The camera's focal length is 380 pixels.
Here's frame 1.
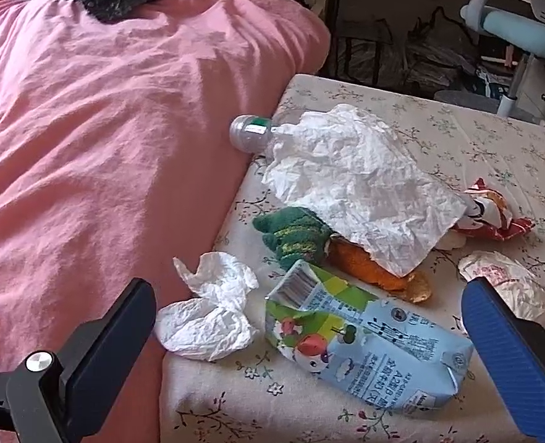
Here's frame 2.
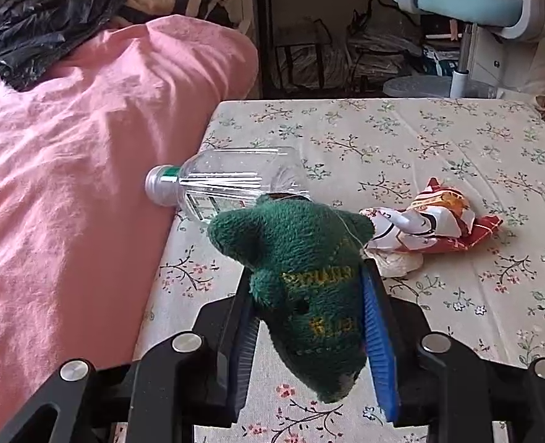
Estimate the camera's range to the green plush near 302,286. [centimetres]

10.4

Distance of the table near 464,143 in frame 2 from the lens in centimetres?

42.4

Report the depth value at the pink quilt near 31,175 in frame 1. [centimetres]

26.0

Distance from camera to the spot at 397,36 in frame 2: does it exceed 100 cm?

yes

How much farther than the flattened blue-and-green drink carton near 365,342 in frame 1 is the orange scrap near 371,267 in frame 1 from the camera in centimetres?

7.6

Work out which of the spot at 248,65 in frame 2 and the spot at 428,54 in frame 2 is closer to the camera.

spot at 248,65 in frame 2

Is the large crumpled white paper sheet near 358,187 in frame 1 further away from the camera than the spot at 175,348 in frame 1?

yes

